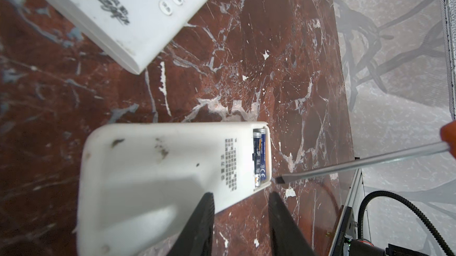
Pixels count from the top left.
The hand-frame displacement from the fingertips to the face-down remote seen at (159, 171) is 3.8 cm to the left, 2.3 cm up and 0.1 cm back.
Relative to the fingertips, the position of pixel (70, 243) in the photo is lower.
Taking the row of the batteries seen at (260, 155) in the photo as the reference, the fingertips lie below it.
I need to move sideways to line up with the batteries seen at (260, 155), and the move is 1.7 cm to the right.
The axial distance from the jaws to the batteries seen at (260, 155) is 4.6 cm.
